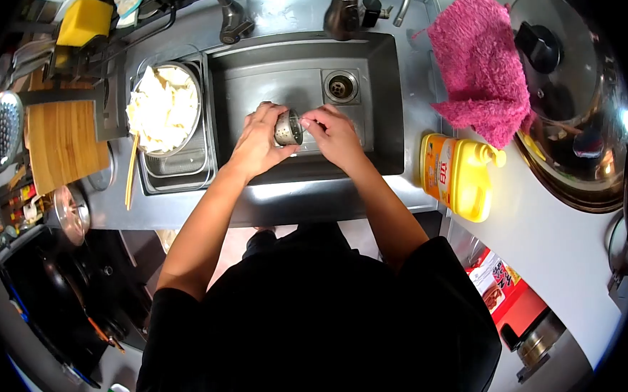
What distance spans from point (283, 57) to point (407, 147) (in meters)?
0.45

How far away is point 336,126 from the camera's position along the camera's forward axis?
377 mm

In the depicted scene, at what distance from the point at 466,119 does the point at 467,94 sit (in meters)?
0.05

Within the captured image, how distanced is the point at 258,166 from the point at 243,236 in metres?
0.99

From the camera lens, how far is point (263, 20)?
0.38m

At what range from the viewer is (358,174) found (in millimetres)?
388

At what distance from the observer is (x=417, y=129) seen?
476 mm

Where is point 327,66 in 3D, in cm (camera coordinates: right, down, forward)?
(4.5, -40.2, 60.1)

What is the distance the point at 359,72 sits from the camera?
61.2 cm

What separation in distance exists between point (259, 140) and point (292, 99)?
0.34m

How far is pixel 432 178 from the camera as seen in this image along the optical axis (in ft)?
1.43

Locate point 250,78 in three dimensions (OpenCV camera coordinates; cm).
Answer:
(-19.5, -36.8, 59.7)

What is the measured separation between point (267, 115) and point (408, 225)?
0.32 metres

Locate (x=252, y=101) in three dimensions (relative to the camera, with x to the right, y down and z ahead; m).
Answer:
(-0.189, -0.295, 0.624)

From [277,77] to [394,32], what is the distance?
369 mm

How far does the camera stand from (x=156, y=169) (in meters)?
0.51

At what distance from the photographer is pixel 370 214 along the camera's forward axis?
1.352ft

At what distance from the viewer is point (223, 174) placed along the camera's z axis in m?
0.35
